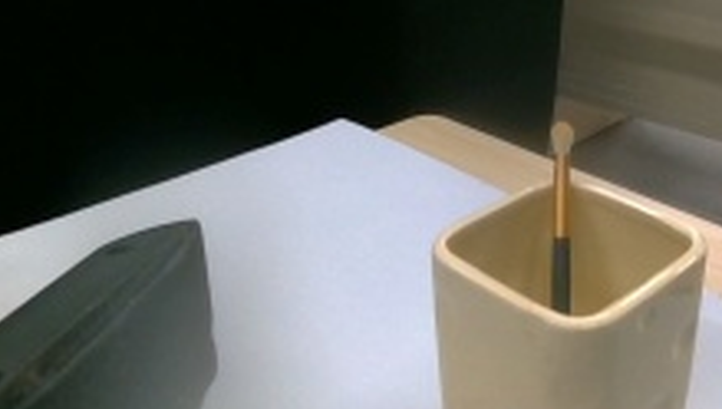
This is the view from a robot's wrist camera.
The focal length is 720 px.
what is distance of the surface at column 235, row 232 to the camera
~52 centimeters
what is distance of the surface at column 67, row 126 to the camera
~107 centimeters
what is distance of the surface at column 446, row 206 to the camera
~51 centimeters
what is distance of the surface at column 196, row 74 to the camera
~112 centimeters
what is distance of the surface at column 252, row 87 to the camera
~117 centimeters
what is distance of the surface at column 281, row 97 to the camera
~119 centimeters
